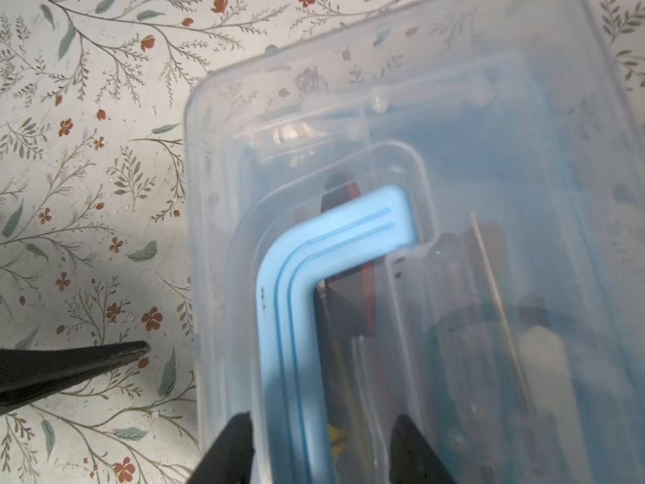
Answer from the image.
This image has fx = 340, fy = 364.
### to point at the blue handle seen at (301, 287) how must the gripper move in left right and up down
Round it.
left by 1 centimeter, then up by 2 centimeters

### Robot self-check: advance 2 centimeters in gripper direction; still short of the blue handle seen at (301, 287)? Answer yes or no.
yes

